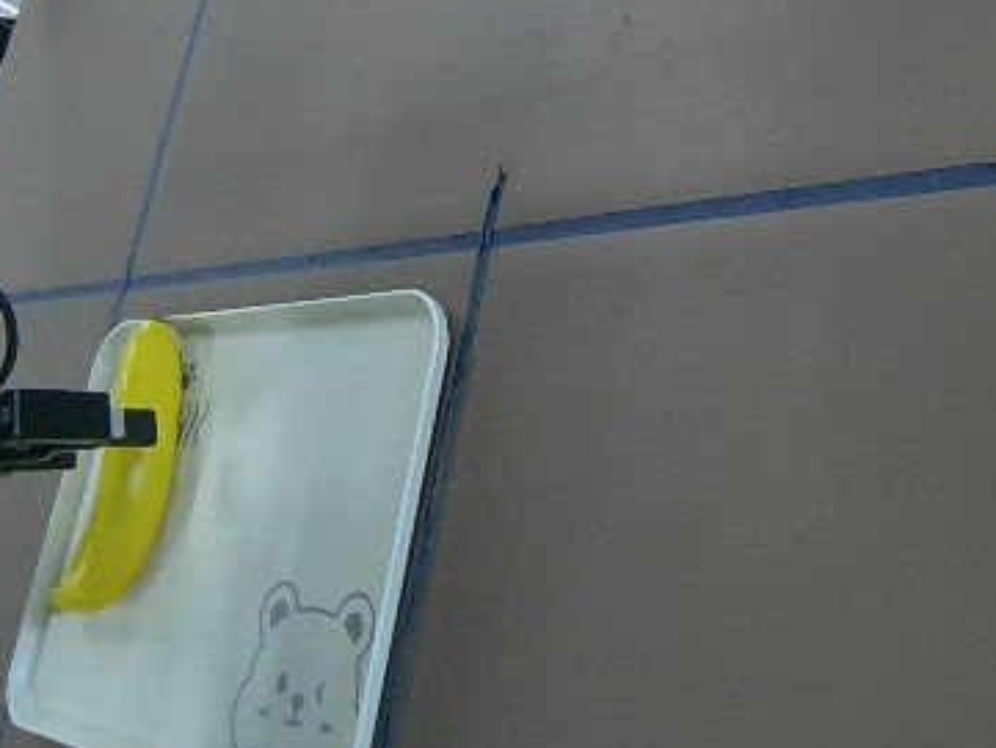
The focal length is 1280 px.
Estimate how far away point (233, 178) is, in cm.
86.8
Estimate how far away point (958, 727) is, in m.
0.419
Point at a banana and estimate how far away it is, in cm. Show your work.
Pixel: (111, 553)
Edge pixels: (92, 610), (172, 331)
Span in pixels = sqrt((172 - 92)^2 + (610 - 331)^2) = 290 px
Real span ≈ 17.4 cm
Depth = focal length * real span / span in pixels = 1280 * 17.4 / 290 = 76.8 cm
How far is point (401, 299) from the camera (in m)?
0.683
